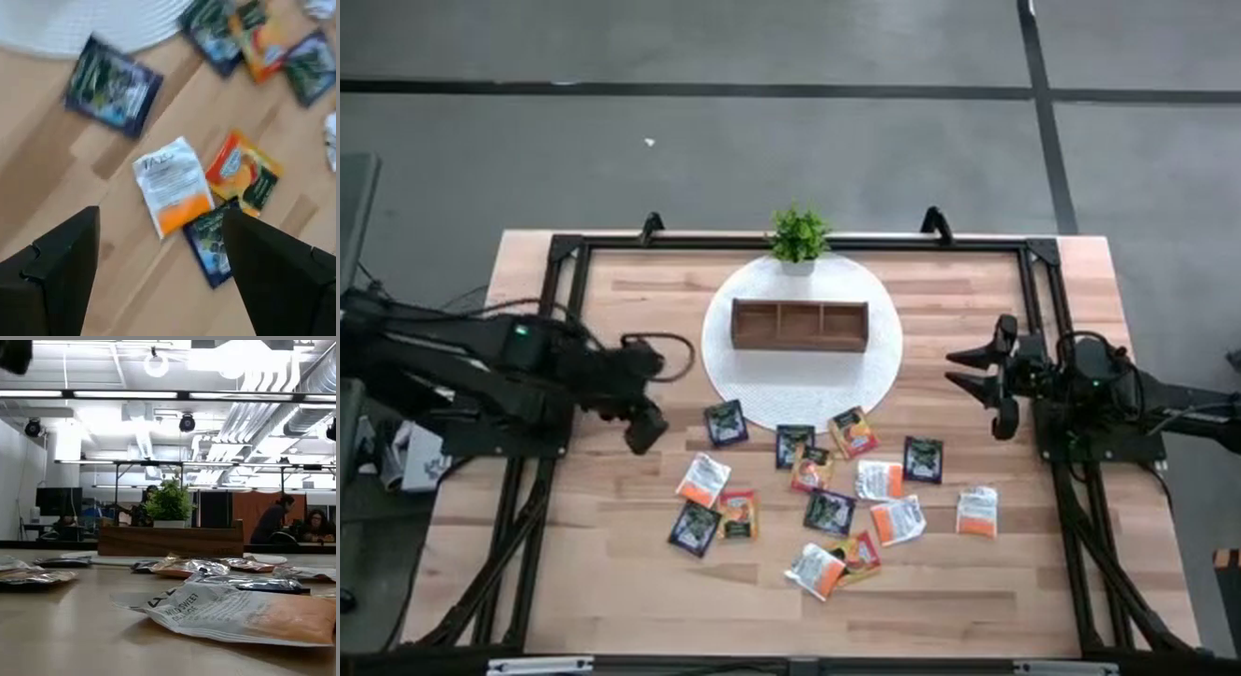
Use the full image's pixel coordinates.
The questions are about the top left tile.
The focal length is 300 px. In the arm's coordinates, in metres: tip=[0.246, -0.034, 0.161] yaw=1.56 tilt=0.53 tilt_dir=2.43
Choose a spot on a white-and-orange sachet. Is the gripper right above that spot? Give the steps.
White-and-orange sachet: at (169, 186)
Going straight down, the gripper lands at: (87, 200)
Offset right in the picture ~ 0.076 m
Offset up in the picture ~ 0.013 m
Picture right, in the arm's axes = (cos(yaw), sin(yaw)) = (cos(1.56), sin(1.56)) = (0.011, 1.000)
Picture up, in the arm's axes = (-sin(yaw), cos(yaw)) = (-1.000, 0.011)
Move = offset right * picture right + offset up * picture up = 0.076 * (0.011, 1.000) + 0.013 * (-1.000, 0.011) = (-0.012, 0.076) m
New position = tip + move = (0.246, -0.034) + (-0.012, 0.076) = (0.234, 0.042) m
Length of the move = sqrt((-0.012)**2 + 0.076**2) = 0.077 m
Lined up (within 0.02 m)? 0.077 >= 0.02, so no
